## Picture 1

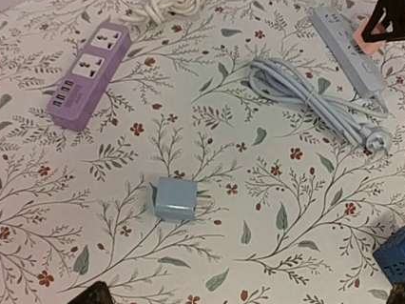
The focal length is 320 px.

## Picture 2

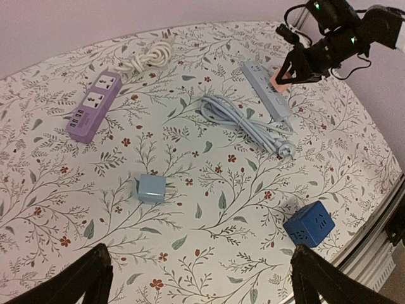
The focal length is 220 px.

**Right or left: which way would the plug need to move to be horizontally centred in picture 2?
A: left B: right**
A

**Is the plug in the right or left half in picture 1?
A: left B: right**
B

